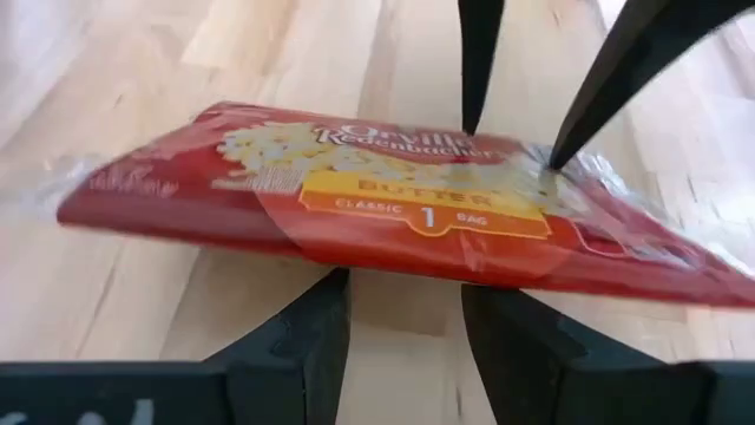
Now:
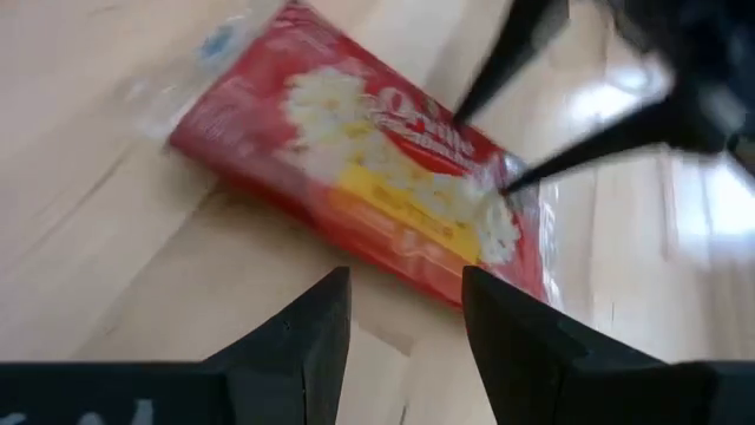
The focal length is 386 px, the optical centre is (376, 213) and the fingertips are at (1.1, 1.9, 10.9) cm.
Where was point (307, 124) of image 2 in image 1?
[249, 158]
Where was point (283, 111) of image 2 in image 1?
[216, 155]
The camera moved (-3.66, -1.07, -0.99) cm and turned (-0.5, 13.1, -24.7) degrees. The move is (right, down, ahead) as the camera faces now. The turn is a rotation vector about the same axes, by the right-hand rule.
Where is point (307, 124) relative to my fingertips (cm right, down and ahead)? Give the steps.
Match in image 1: (249, 158)
Lens distortion: small
Corrected for the turn = (249, 158) rotated by (0.5, -13.1, 24.7) degrees = (185, 76)
Parallax in x = 185 - 307 = -122 px
Pixels from centre = 185 - 376 = -191 px
Depth = (focal length · move right - pixels from centre · move ahead) / parallax = (386 · (-3.66) - (-191) · (-0.99)) / (-122) = (-1412.76 - 189.09) / (-122) = -1601.85 / (-122) = 13.1 cm
Right of the camera = (x - centre x) · depth / focal length = (307 - 376) · 13.1 / 386 = -2.3 cm
Down from the camera = (y - centre y) · depth / focal length = (124 - 213) · 13.1 / 386 = -3.0 cm
Offset = (right, down, depth) - fingertips = (-2.3, -3.0, 13.1) - (1.1, 1.9, 10.9) = (-3.4, -4.9, 2.2) cm
Between the fingers? no
